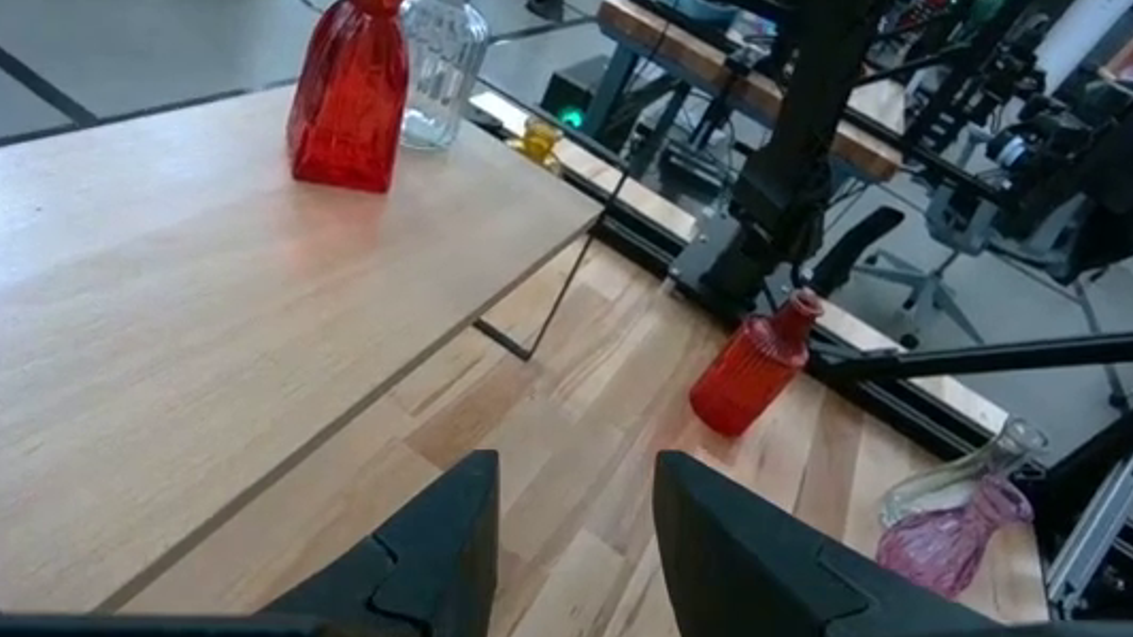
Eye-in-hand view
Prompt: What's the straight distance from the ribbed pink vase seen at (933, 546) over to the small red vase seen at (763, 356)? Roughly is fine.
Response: 178 mm

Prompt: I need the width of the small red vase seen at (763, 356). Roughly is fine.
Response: 56 mm

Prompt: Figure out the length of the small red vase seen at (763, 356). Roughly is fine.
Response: 134 mm

